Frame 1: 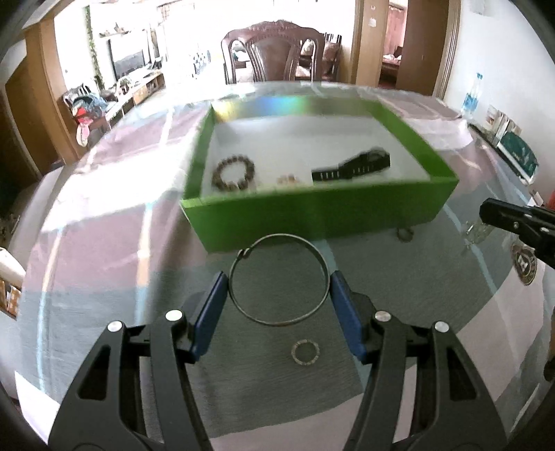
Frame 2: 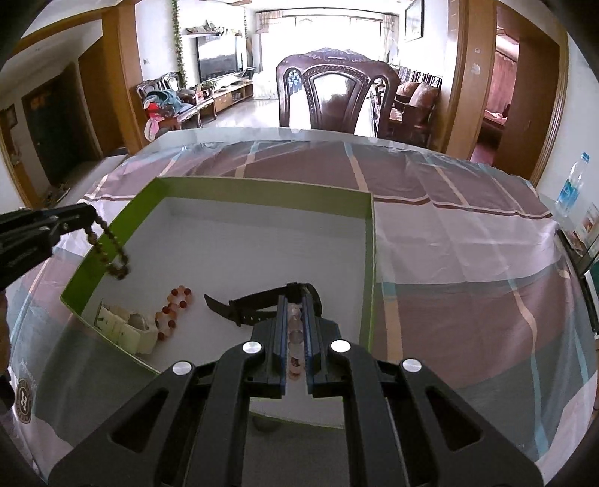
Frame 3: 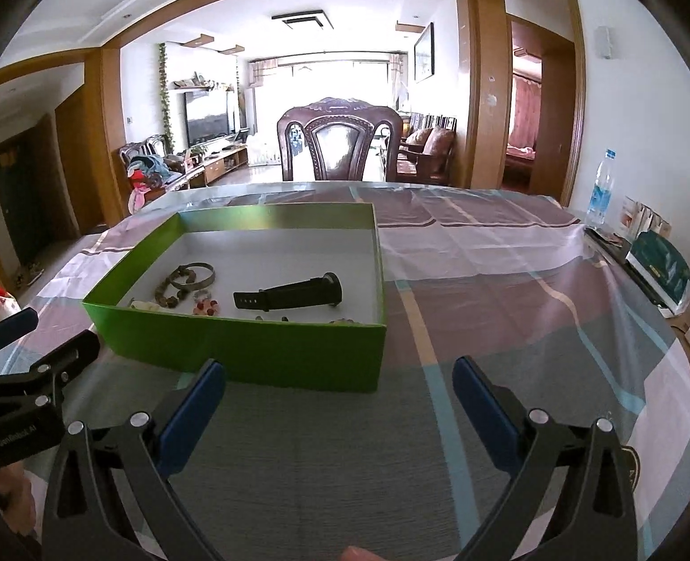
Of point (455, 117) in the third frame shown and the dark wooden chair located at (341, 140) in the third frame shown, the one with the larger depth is point (455, 117) in the third frame shown.
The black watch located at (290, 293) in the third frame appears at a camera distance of 26.0 cm.
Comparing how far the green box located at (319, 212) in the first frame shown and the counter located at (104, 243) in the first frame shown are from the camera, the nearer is the green box.
